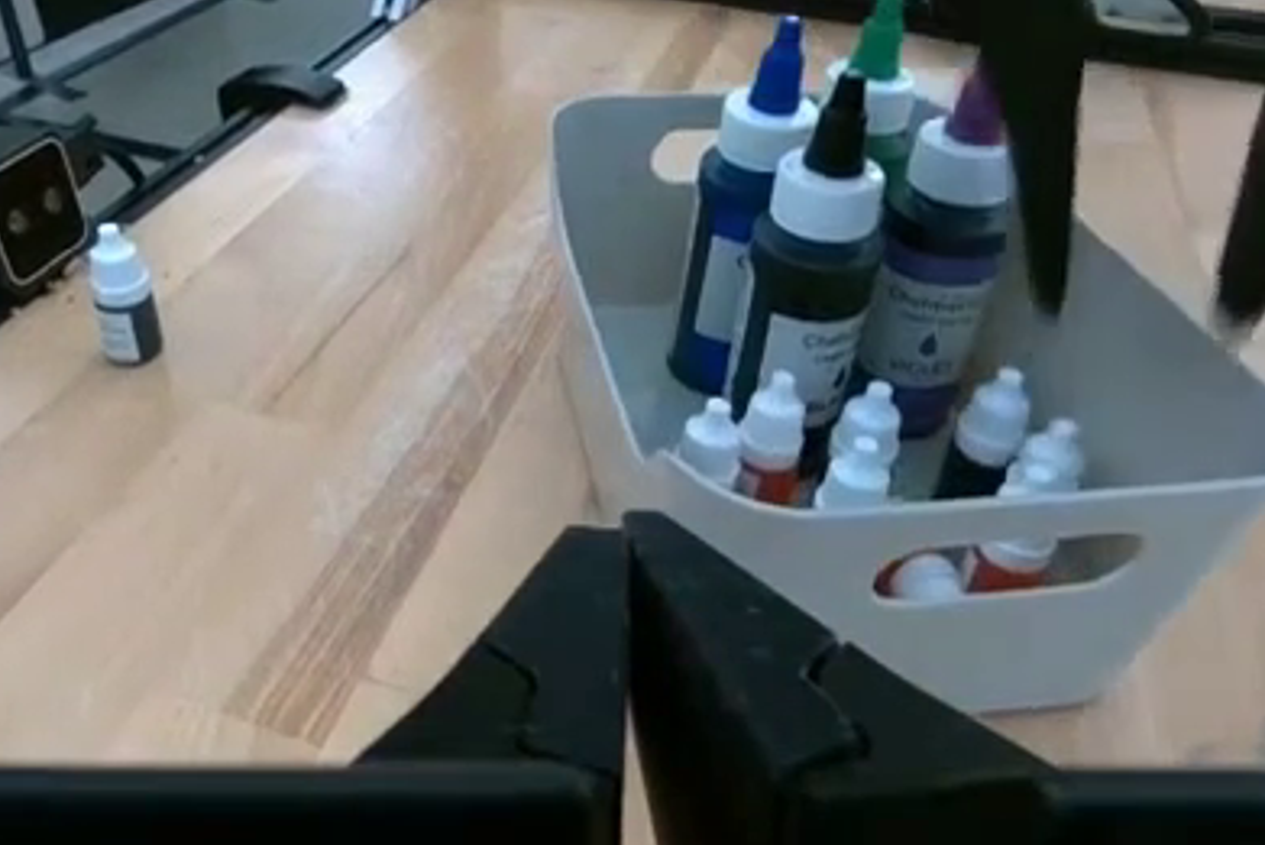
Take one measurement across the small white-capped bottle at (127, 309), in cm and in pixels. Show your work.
Physical size ≈ 4.6 cm
Opposite edges: (113, 226), (136, 363)
Size in pixels = √((136 - 113)² + (363 - 226)²) = 139 px
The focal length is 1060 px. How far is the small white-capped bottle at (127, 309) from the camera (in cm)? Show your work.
Depth = focal length · physical size / size in pixels = 1060 · 4.6 / 139 = 35.1 cm
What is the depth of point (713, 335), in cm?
33.2
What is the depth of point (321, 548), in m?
0.290
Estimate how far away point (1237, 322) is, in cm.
22.9
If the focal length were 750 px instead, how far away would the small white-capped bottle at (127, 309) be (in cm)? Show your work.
Depth = focal length · physical size / size in pixels = 750 · 4.6 / 139 = 24.8 cm
